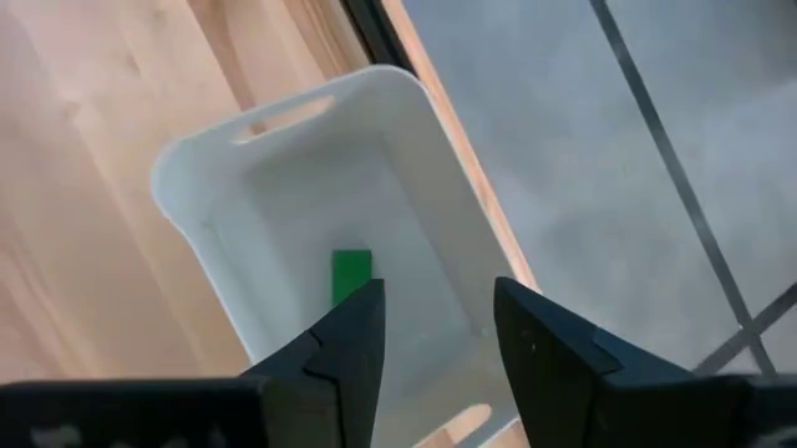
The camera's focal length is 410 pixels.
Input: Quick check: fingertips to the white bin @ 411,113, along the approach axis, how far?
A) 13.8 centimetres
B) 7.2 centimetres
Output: A) 13.8 centimetres
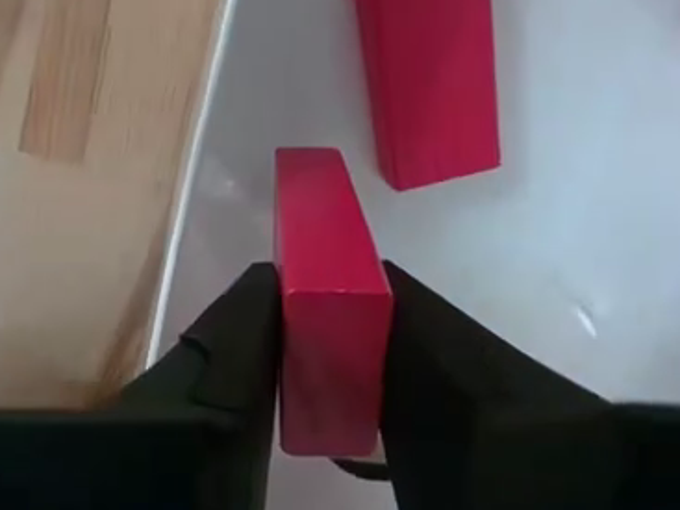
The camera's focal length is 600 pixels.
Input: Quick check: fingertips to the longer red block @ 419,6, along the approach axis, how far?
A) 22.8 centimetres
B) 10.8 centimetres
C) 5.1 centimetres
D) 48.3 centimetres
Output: C) 5.1 centimetres
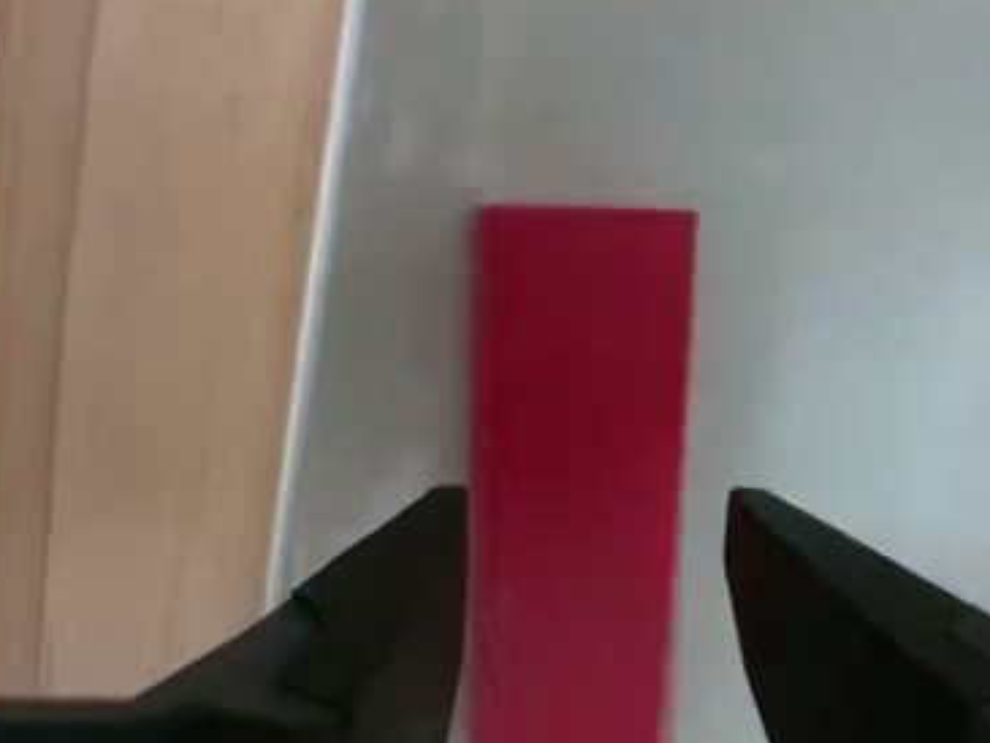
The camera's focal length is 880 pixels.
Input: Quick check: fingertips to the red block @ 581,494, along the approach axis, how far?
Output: 1.1 centimetres
